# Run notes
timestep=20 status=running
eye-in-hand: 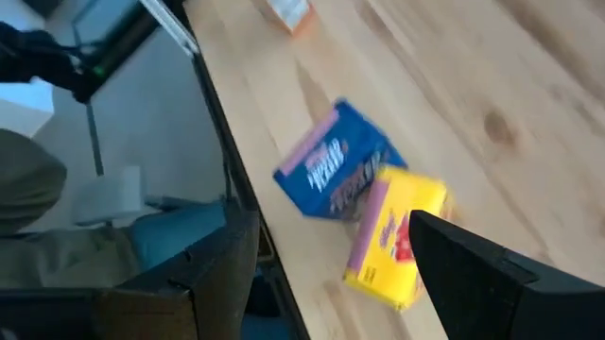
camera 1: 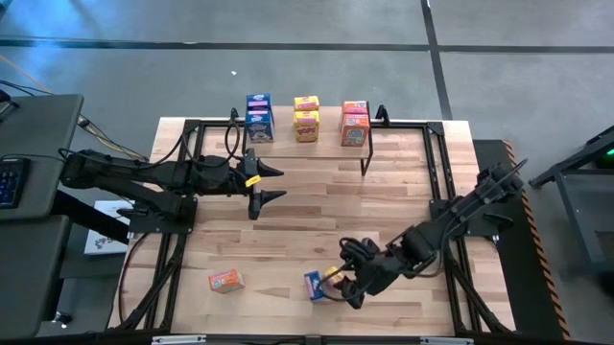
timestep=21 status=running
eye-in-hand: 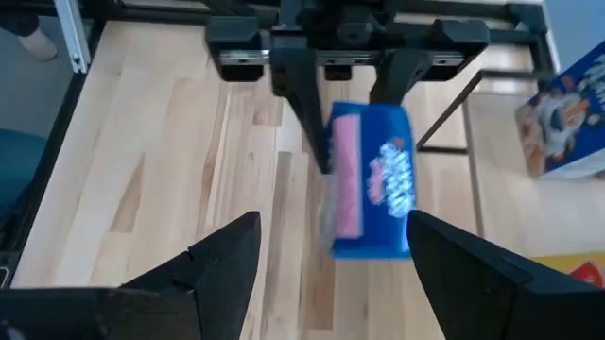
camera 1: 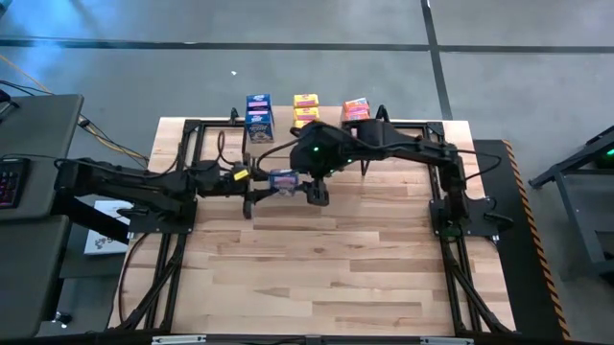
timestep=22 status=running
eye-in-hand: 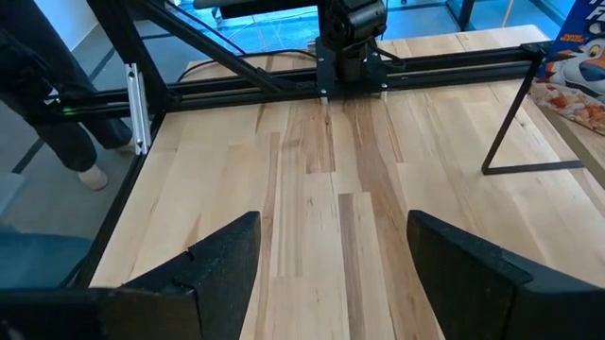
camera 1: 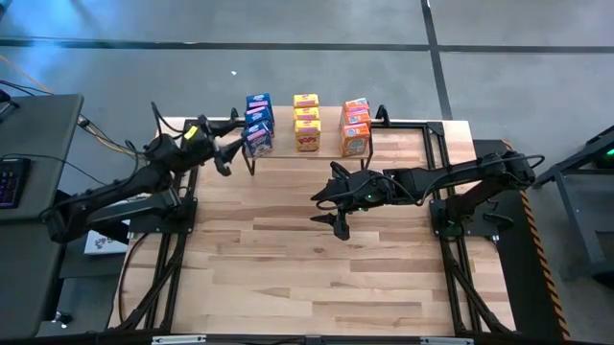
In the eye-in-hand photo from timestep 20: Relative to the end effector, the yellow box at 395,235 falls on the right.
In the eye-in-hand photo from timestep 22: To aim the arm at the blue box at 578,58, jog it 225 mm right and 55 mm up.
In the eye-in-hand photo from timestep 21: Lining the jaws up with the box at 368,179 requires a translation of 18 mm right and 1 mm up.
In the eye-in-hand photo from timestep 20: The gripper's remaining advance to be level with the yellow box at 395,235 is 47 mm.
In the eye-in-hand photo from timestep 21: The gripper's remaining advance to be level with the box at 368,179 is 38 mm.
